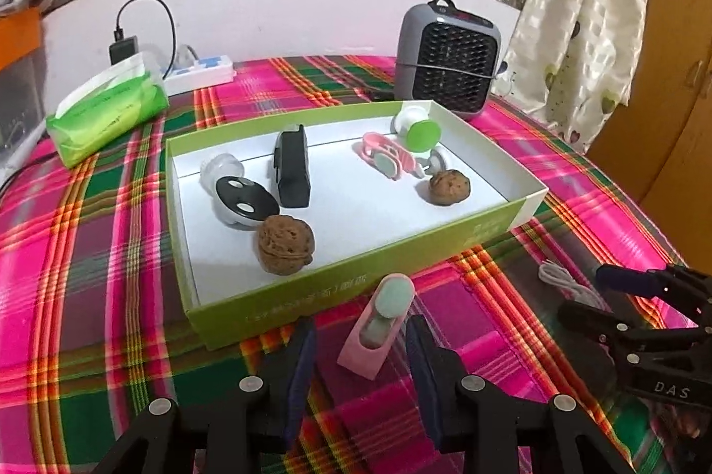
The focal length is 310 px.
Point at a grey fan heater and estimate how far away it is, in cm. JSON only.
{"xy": [449, 49], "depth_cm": 26.8}
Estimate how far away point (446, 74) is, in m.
0.286
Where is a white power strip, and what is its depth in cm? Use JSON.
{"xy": [208, 72], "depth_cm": 32.7}
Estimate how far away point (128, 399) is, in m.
0.100
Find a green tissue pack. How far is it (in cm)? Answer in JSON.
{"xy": [107, 120], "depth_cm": 21.7}
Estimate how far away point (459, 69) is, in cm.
28.3
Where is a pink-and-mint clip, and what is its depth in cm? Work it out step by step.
Position in the image: (367, 347)
Edges: (354, 372), (403, 274)
Apparent size = sqrt((403 - 354)^2 + (372 - 274)^2) = 110 px
Real size: about 5.0 cm
Depth = focal length * real size / apparent size = 310 * 5.0 / 110 = 14.1 cm
